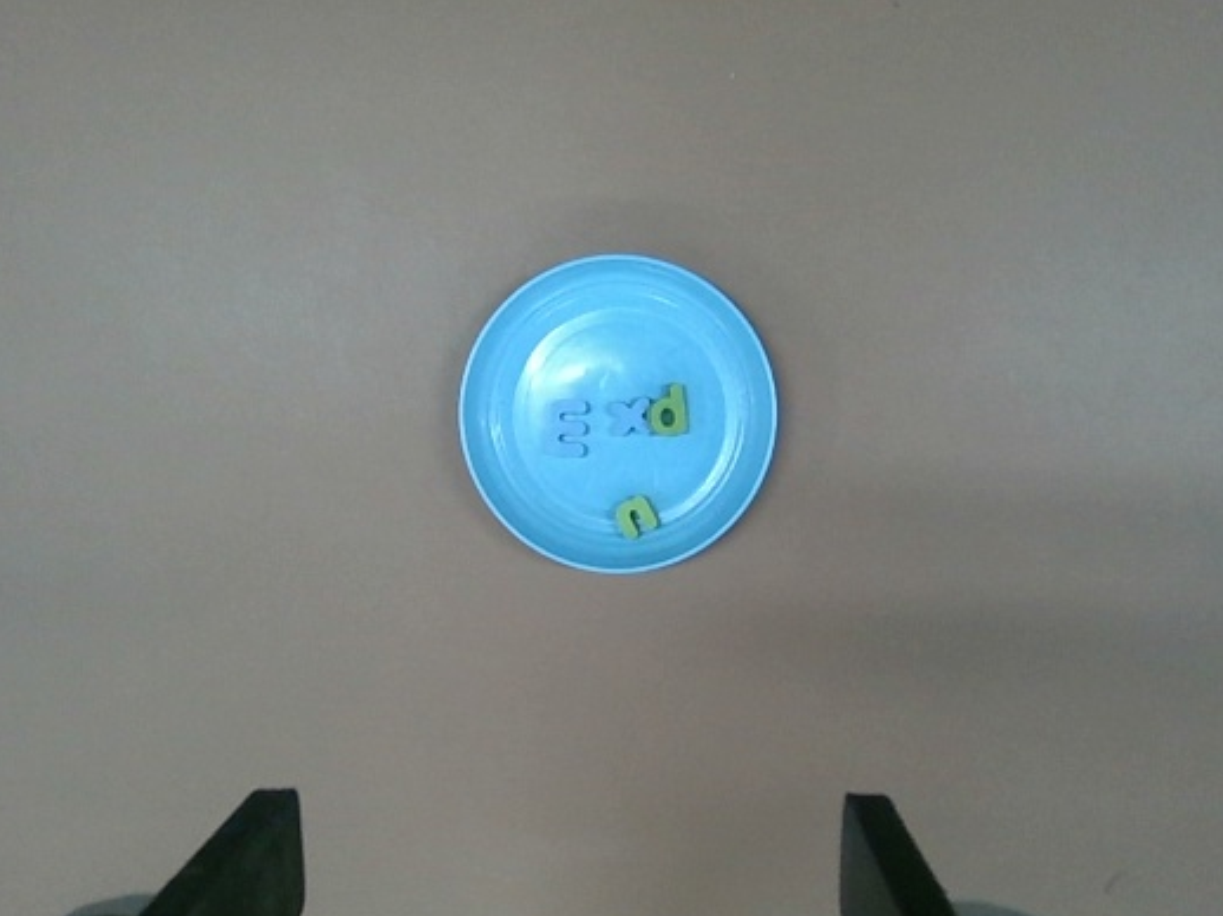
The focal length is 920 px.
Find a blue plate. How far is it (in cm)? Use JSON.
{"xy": [553, 338], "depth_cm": 58.3}
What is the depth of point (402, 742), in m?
0.627
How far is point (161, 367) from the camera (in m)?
0.598
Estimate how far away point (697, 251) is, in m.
0.585
